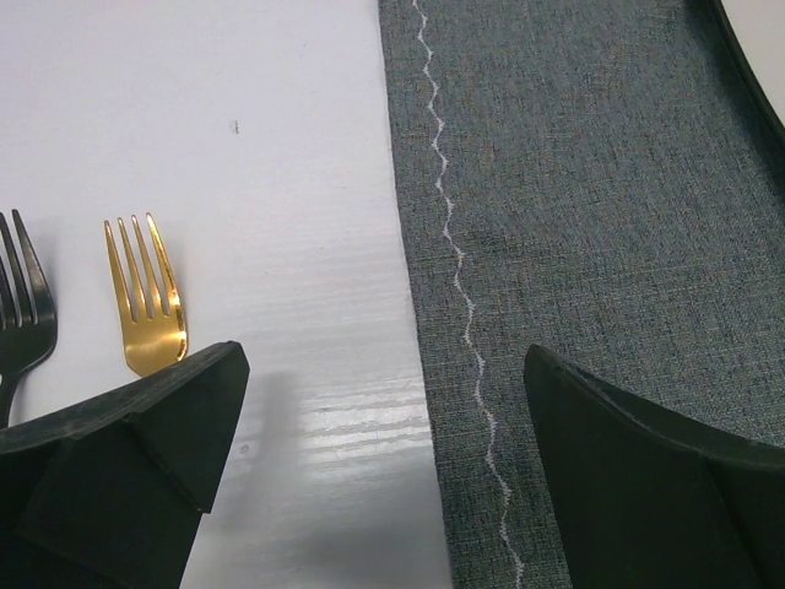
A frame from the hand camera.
Which way to the gold fork from the tool tip, left or right? Tell me briefly.
=> left
how far in front of the tool tip is the gold fork, along the approach
Report lengths in cm. Tell me briefly.
=> It's 2.3 cm.
